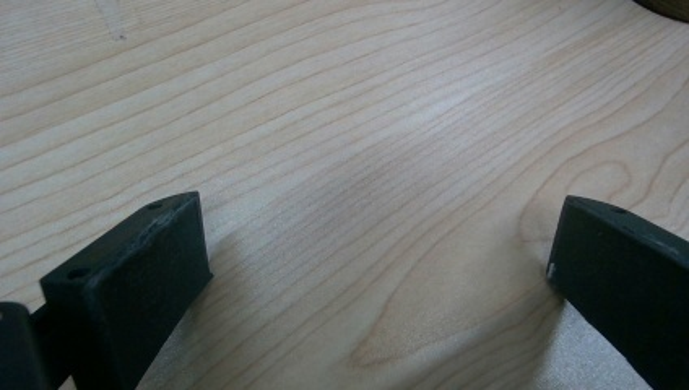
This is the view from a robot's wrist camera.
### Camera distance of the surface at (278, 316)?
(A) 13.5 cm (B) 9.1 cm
B

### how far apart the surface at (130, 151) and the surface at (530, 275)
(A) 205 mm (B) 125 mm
B

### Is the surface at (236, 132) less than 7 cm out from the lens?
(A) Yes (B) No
B

